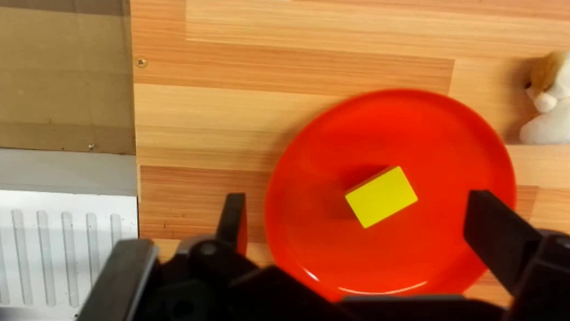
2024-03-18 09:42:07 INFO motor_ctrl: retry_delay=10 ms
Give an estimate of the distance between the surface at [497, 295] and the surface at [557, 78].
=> About 7.6 inches.
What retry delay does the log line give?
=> The retry delay is 10 ms.
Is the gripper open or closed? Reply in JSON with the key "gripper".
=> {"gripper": "open"}
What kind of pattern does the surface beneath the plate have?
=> Wood grain in planks
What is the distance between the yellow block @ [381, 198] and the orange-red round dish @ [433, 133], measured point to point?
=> 2.4 inches or so.
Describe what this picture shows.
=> A yellow block sits on a round red plate on a wooden surface, with black gripper fingers in the foreground and part of a soft toy at the right edge.
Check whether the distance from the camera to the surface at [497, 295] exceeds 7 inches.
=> yes
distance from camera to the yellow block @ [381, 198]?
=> 11.6 inches, roughly.
